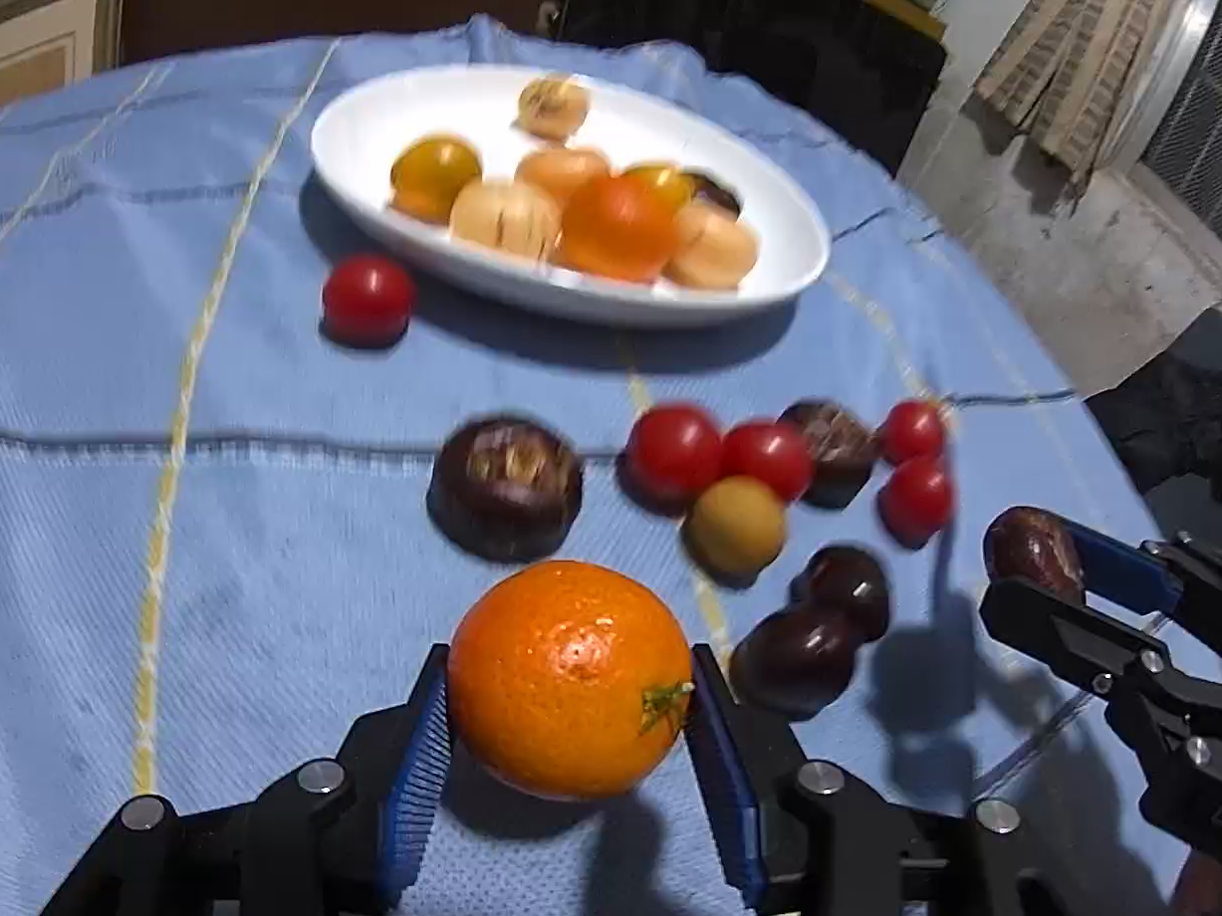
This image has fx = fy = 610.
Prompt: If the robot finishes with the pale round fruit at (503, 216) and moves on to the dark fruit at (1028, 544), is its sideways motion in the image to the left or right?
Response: right

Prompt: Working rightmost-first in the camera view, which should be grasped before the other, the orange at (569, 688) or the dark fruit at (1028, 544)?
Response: the dark fruit

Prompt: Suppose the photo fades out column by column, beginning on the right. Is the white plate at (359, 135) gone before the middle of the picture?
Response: no

